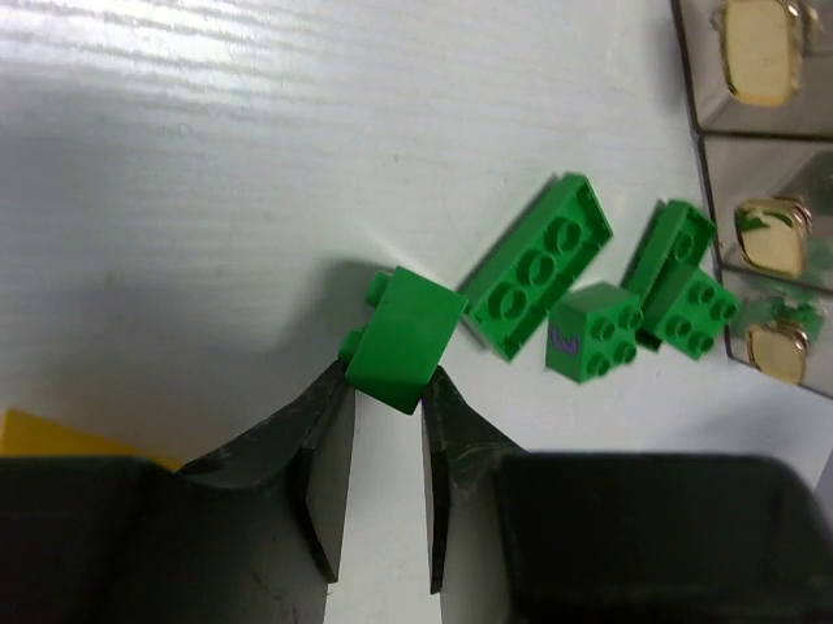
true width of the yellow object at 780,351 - 2.8 centimeters
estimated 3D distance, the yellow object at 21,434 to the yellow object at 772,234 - 26.3 centimeters
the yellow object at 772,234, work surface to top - 4.6 centimeters
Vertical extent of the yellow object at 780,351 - 4.7 centimeters
